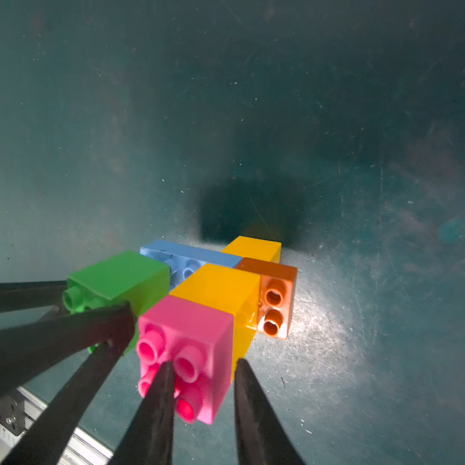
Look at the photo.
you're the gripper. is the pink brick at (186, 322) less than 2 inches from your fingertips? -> yes
